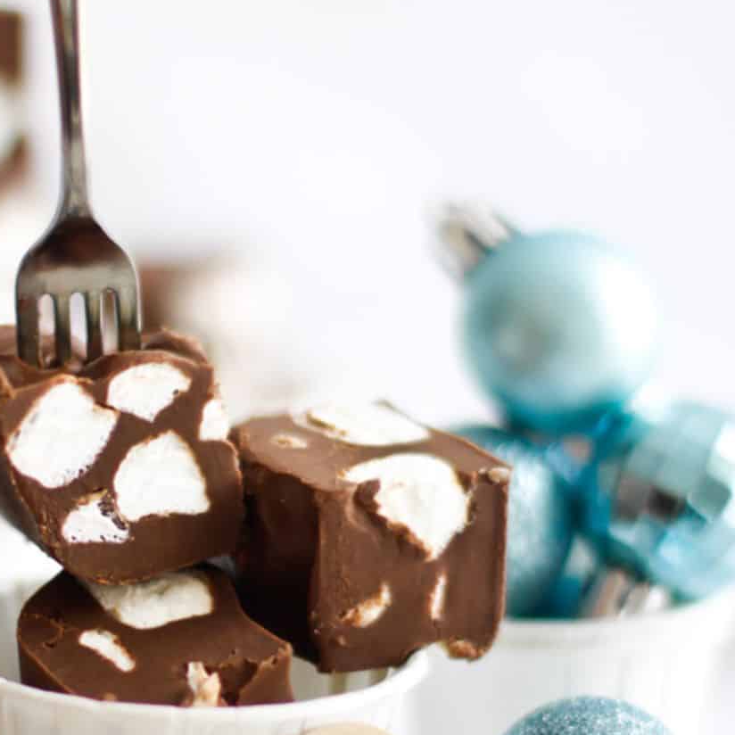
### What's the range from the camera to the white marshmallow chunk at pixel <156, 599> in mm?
462 millimeters

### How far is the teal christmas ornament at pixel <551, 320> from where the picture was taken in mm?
538 millimeters

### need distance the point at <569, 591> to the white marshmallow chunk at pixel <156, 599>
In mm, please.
102 millimeters

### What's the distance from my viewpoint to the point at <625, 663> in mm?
521 millimeters

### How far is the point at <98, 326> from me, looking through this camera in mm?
470 millimeters

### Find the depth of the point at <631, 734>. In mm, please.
464 millimeters

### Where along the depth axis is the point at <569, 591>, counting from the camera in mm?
532 millimeters

